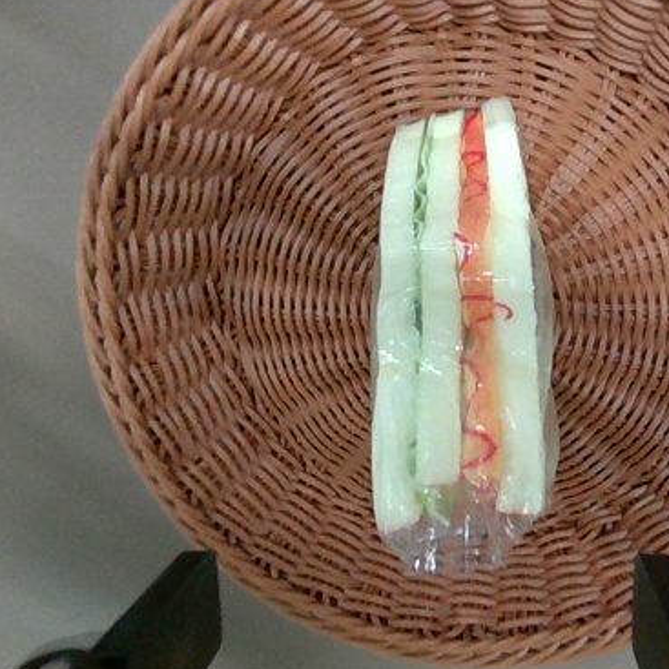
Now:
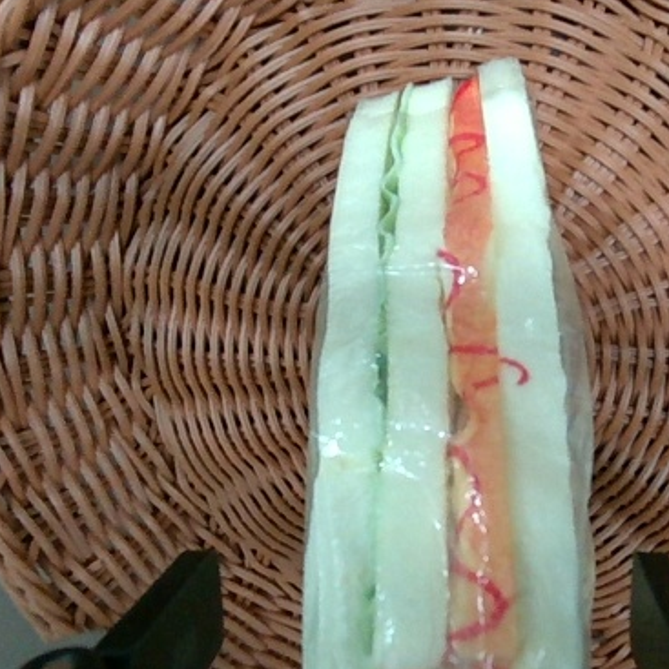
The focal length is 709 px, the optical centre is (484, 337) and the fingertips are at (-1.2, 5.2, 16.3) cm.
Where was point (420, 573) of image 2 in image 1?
[444, 429]
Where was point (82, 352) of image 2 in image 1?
[191, 308]
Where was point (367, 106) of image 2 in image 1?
[403, 130]
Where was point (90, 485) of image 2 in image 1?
[197, 407]
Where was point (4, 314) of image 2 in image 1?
[142, 279]
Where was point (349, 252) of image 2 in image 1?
[393, 234]
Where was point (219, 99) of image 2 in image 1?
[293, 122]
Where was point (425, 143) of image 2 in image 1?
[445, 158]
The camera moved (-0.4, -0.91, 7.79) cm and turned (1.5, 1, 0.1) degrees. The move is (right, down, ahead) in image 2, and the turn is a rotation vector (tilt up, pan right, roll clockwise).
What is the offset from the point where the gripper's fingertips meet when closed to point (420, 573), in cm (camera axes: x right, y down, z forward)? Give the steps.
In image 1: (444, 429)
Lens distortion: small
With the camera's turn undone = (444, 429) rotated by (-1.5, -1, -0.1) degrees = (432, 448)
Disparity in y = 448 − 573 = -125 px
Pixels from centre = 448 − 337 = 111 px
Depth = (focal length × move down − pixels from centre × move ahead) ÷ disparity = (709 × (-0.91) − 111 × 7.79) ÷ (-125) = (-645.19 − 864.69) ÷ (-125) = -1509.88 ÷ (-125) = 12.1 cm
Right of the camera = (x − centre x) × depth ÷ focal length = (420 − 484) × 12.1 ÷ 709 = -1.1 cm
Down from the camera = (y − centre y) × depth ÷ focal length = (573 − 337) × 12.1 ÷ 709 = 4.0 cm
Offset = (right, down, depth) − fingertips = (-1.1, 4.0, 12.1) − (-1.2, 5.2, 16.3) = (0.1, -1.2, -4.2) cm
Between the fingers? no
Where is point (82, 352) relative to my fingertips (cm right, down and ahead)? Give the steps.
In image 1: (191, 308)
Lens distortion: small
With the camera's turn undone = (191, 308) rotated by (-1.5, -1, -0.1) degrees = (177, 327)
Disparity in x = 177 − 82 = 95 px
Pixels from centre = 177 − 484 = -307 px
Depth = (focal length × move right − pixels from centre × move ahead) ÷ disparity = (709 × (-0.4) − (-307) × 7.79) ÷ 95 = (-283.6 − (-2391.53)) ÷ 95 = 2107.93 ÷ 95 = 22.2 cm
Right of the camera = (x − centre x) × depth ÷ focal length = (82 − 484) × 22.2 ÷ 709 = -12.6 cm
Down from the camera = (y − centre y) × depth ÷ focal length = (352 − 337) × 22.2 ÷ 709 = 0.5 cm
Offset = (right, down, depth) − fingertips = (-12.6, 0.5, 22.2) − (-1.2, 5.2, 16.3) = (-11.4, -4.7, 5.9) cm
Between the fingers? no
